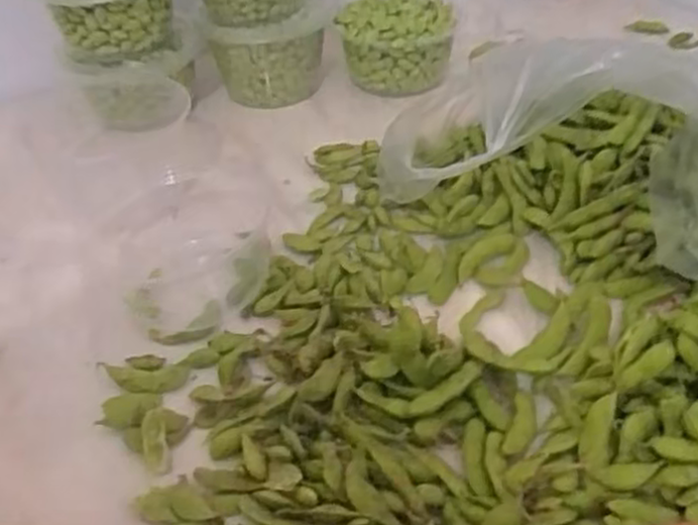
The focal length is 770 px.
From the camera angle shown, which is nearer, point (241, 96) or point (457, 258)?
point (457, 258)

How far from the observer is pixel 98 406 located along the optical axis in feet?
1.354

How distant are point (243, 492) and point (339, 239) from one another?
0.623 feet

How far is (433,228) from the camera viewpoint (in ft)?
1.670

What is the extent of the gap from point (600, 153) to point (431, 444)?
0.239 meters

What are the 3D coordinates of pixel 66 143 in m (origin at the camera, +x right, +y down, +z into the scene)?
(-0.231, -0.097, 0.629)

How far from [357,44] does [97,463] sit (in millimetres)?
395

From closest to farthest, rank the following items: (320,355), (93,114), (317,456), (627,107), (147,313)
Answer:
1. (317,456)
2. (320,355)
3. (147,313)
4. (627,107)
5. (93,114)

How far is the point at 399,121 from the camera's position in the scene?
55.8 centimetres

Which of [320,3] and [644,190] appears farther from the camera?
[320,3]

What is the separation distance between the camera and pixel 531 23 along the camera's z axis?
850mm

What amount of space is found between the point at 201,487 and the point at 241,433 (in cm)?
3.3

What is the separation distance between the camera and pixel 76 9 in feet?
1.821

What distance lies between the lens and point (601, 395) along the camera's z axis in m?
0.375

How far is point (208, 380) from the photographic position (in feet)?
1.399

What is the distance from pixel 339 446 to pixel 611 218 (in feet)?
0.733

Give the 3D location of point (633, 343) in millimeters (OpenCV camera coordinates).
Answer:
(139, 40, 379)

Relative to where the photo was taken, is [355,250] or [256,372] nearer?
[256,372]

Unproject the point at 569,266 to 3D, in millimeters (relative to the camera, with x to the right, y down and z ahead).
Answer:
(134, 2, 468)

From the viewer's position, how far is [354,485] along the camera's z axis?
35.2 centimetres

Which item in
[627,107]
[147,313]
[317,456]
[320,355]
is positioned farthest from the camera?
[627,107]

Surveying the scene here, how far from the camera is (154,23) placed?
58.9cm

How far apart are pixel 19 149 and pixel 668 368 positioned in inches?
20.00
